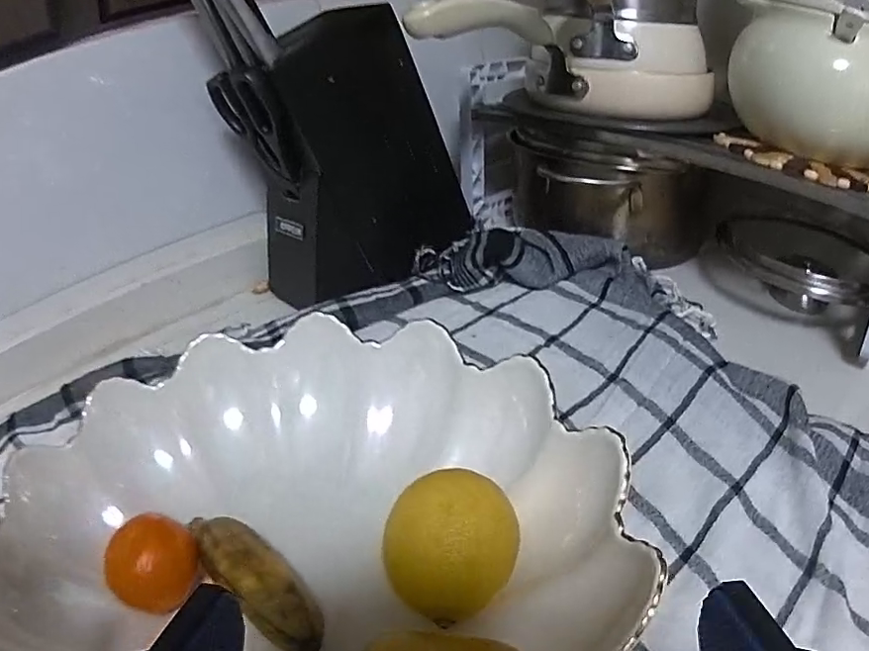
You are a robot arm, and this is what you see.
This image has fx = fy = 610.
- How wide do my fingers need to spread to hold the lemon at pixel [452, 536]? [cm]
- 5.8 centimeters
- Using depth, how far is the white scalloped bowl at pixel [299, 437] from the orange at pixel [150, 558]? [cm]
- 10.8 centimeters
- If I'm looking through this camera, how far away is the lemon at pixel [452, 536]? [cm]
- 22.0 centimeters
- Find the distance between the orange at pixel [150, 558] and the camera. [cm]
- 22.9 centimeters
